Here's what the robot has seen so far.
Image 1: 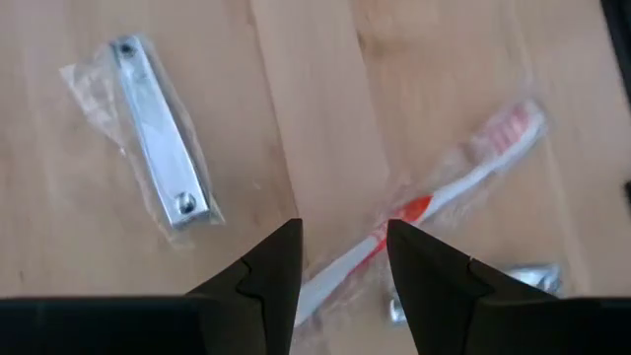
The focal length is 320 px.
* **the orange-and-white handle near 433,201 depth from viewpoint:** 15.0 cm
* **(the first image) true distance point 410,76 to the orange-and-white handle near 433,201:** 6.2 cm
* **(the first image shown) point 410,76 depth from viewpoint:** 15.6 cm
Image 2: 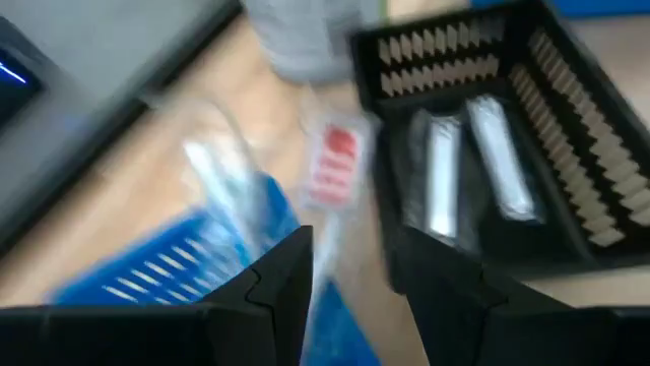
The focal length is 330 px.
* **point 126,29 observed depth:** 182.5 cm
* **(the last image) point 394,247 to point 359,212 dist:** 7.0 cm
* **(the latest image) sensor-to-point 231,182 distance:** 12.9 cm
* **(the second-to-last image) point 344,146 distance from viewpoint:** 14.7 cm
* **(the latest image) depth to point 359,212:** 19.6 cm
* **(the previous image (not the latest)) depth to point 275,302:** 6.9 cm
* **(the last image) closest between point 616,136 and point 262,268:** Point 262,268
